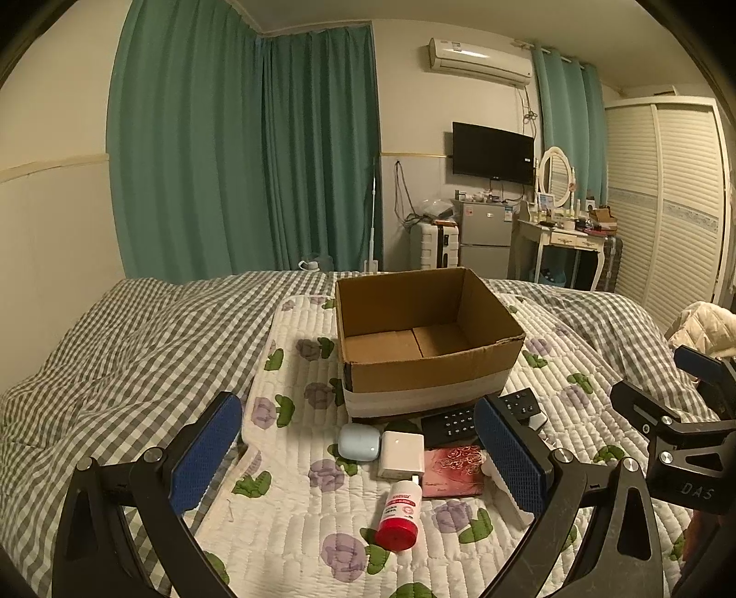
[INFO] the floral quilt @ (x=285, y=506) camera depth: 8.9 inches
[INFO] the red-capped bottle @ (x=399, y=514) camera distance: 7.8 inches
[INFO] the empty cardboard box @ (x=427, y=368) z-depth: 11.0 inches
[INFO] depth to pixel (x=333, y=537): 7.6 inches
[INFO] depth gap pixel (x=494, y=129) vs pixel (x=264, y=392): 51.9 inches
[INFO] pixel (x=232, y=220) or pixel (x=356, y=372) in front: pixel (x=356, y=372)
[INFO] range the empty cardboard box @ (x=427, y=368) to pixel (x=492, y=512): 6.9 inches
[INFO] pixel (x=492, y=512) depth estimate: 8.4 inches
